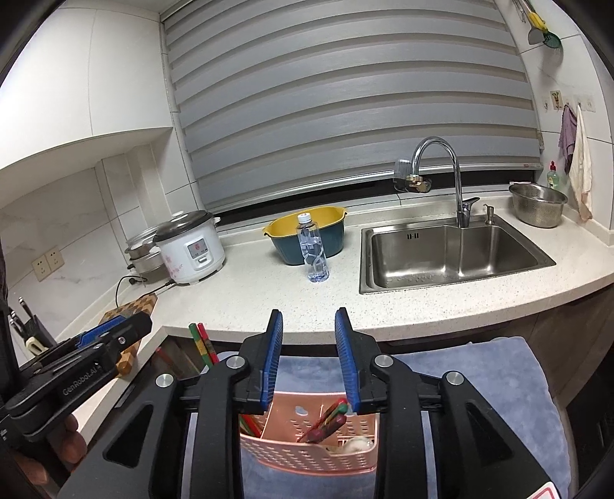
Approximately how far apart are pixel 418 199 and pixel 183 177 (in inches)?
42.82

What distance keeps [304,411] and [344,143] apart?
88.8 centimetres

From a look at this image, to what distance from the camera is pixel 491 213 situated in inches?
27.10

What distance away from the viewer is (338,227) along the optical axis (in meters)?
0.699

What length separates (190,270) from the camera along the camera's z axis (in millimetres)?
773

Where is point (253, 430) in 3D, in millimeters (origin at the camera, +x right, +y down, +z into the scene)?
(-74, 234, 254)

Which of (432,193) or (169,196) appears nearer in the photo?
(432,193)

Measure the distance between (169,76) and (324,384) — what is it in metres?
1.432

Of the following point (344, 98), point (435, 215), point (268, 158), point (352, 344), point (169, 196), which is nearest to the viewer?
point (352, 344)

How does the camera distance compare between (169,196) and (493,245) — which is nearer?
(493,245)

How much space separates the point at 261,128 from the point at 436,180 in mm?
767

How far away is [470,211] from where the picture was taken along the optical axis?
0.779m

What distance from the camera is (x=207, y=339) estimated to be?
0.259 meters

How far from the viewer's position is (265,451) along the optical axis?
21.4cm

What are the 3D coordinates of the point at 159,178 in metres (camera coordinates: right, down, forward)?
(-0.791, -0.424, 1.031)

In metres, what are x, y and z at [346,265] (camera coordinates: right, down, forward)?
(0.107, 0.021, 0.672)

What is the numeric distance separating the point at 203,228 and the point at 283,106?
22.71 inches

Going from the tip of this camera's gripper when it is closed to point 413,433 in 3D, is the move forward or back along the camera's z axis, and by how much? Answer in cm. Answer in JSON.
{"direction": "back", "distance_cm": 8.0}

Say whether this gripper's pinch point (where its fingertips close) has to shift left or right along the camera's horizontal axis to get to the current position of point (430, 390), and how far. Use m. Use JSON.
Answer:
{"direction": "right", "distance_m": 0.043}

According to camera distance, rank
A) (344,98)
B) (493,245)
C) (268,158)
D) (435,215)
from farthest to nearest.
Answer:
(268,158) → (435,215) → (344,98) → (493,245)

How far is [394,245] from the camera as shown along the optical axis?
2.800 feet

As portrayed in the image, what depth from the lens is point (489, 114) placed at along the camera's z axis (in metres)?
0.630

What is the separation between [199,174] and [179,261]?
50.9 cm

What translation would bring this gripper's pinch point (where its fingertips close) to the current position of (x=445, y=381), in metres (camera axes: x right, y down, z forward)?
(0.048, 0.008, -0.062)

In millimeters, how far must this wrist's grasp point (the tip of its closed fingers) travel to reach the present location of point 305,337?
367

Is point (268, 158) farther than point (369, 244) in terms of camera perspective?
Yes

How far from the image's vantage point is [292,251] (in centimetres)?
71.8
